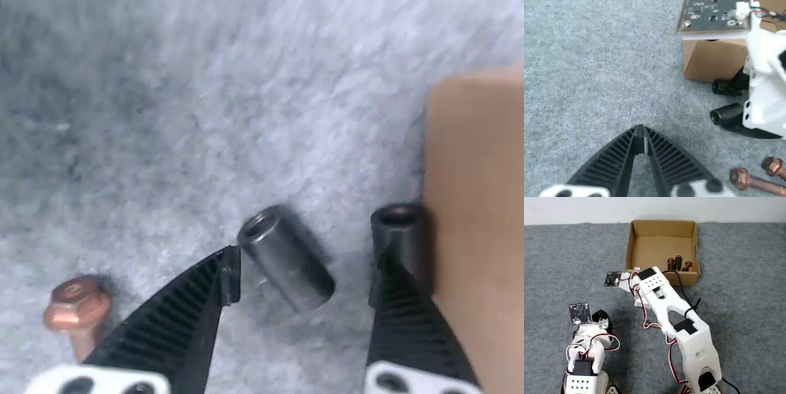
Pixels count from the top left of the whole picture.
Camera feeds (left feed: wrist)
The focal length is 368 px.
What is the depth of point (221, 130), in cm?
11.4
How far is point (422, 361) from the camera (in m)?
0.078
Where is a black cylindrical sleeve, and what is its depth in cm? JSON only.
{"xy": [286, 261], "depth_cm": 11.6}
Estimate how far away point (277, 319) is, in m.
0.143
